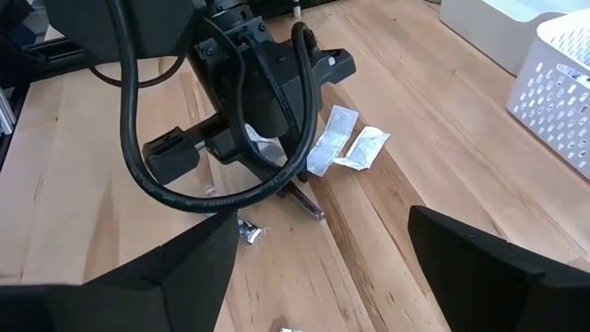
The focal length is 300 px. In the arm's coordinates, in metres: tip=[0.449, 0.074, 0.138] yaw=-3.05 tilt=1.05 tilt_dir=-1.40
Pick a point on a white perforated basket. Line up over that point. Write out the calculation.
White perforated basket: at (548, 104)
Spot straight below the gripper: (344, 312)
Error right in the picture ≈ 0.199 m
Error up in the picture ≈ 0.158 m
Picture right, in the arm's axes = (cos(yaw), sin(yaw)) = (cos(-3.05), sin(-3.05)) = (-0.996, -0.091)
Picture up, in the arm's axes = (-sin(yaw), cos(yaw)) = (0.091, -0.996)
Move = error right · picture right + error up · picture up = 0.199 · (-0.996, -0.091) + 0.158 · (0.091, -0.996) = (-0.184, -0.175) m
Goal = tip + move = (0.449, 0.074) + (-0.184, -0.175) = (0.265, -0.101) m
Length of the move = √((-0.184)² + (-0.175)²) = 0.254 m
Already lined up (within 0.02 m)? 0.254 ≥ 0.02, so no
